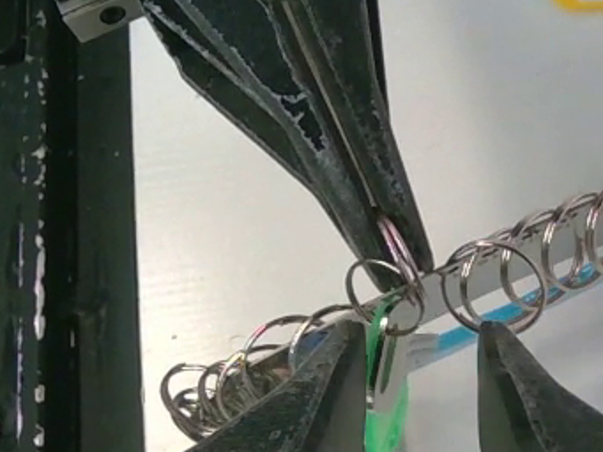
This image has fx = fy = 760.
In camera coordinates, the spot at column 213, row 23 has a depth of 13 centimeters.
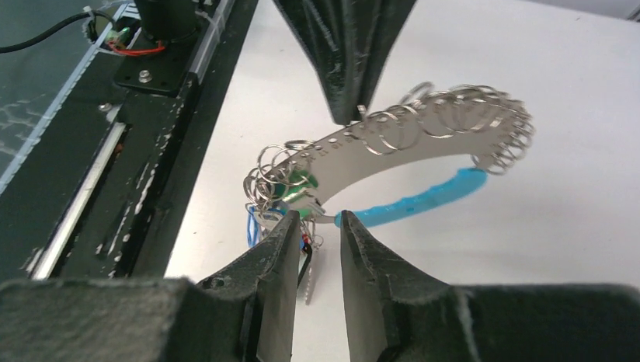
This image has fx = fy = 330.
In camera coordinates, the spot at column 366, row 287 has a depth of 7 centimeters.
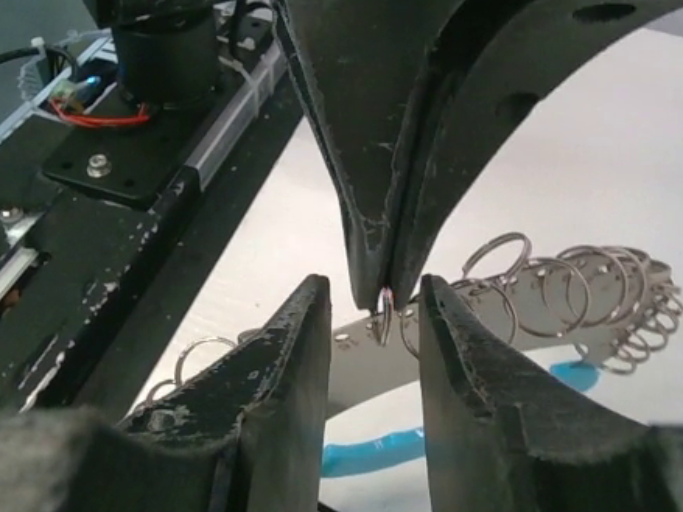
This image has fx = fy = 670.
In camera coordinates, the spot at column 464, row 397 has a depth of 8 centimeters.
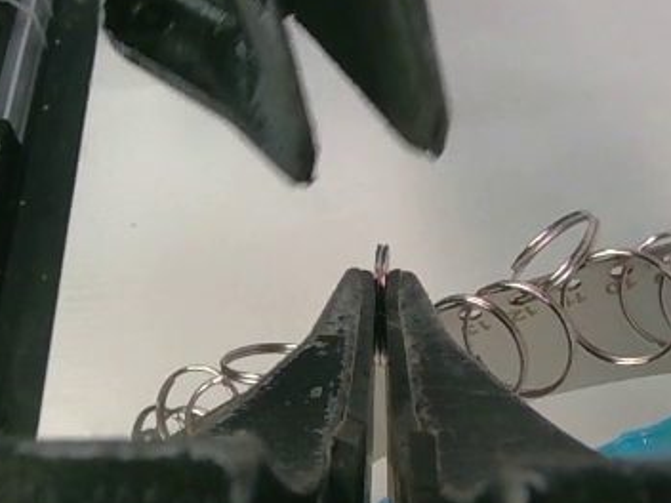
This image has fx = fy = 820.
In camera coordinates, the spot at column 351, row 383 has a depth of 9 centimeters.
